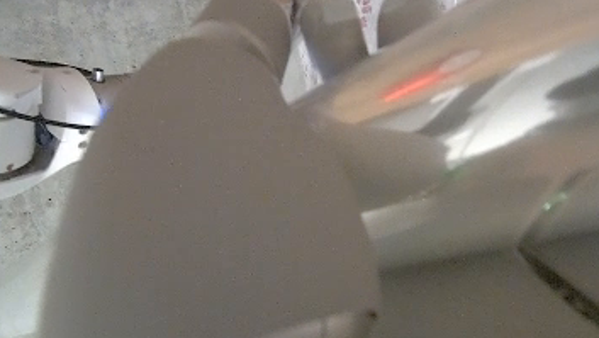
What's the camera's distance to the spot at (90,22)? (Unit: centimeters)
About 73.1 cm
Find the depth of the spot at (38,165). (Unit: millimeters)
About 321 mm
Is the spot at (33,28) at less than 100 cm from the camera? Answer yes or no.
Yes
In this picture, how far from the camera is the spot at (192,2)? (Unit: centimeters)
About 81.8 cm
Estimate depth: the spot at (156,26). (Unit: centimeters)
About 78.6 cm
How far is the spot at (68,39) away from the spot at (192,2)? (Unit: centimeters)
About 24.4 cm
